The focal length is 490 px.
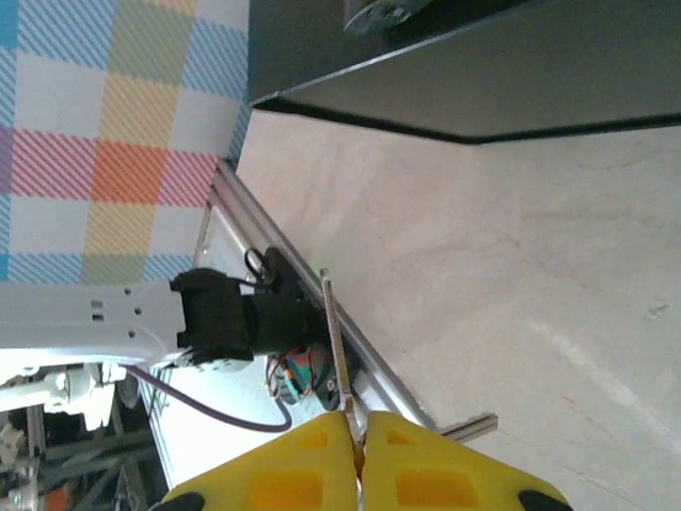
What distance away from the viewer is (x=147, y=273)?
0.762 m

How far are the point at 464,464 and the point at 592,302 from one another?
235 mm

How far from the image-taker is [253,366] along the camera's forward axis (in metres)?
0.618

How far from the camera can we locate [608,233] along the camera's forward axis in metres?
0.262

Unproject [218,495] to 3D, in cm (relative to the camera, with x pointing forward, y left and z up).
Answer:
(6.4, 1.6, -3.2)

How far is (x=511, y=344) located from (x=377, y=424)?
25.2cm

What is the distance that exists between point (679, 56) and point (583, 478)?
23.0 centimetres

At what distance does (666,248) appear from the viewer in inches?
9.38

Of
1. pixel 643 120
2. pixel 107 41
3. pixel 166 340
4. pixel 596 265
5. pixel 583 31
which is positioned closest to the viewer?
pixel 583 31

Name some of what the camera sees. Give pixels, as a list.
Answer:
- key (339, 355)

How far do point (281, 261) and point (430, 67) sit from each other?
401 mm

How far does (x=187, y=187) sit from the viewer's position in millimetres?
715

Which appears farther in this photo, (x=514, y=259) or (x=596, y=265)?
(x=514, y=259)

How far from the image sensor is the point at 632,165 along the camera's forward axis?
252mm

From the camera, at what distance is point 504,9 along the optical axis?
4.63 inches

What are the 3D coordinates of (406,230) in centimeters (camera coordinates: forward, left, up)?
(39.2, -5.4, 2.0)

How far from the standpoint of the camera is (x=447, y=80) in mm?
177

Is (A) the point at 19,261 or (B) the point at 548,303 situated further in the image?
(A) the point at 19,261
